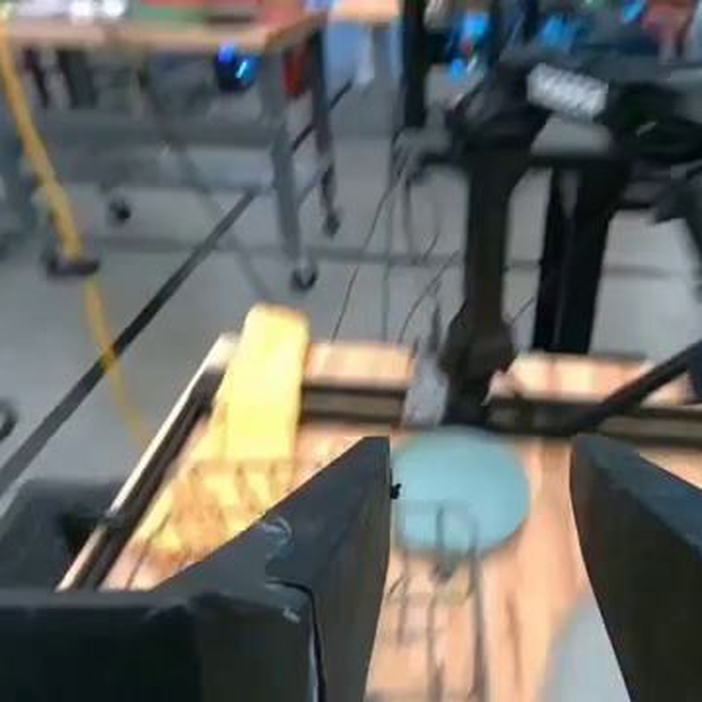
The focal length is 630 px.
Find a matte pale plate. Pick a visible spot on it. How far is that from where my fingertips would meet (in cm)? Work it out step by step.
Where the fingertips would meet: at (485, 468), depth ≈ 11.0 cm
Matte pale plate: at (463, 480), depth ≈ 78.6 cm
Forward = object depth − fingertip depth = 78.6 − 11.0 = 67.6 cm
Right of the fingertips ≈ 3.5 cm
Down from the fingertips ≈ 13.4 cm
Total distance = √(forward² + right² + down²) = √(67.6² + 3.5² + 13.4²) = 69.0 cm
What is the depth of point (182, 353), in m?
2.48
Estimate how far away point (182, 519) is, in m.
0.72
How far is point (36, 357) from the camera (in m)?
2.43
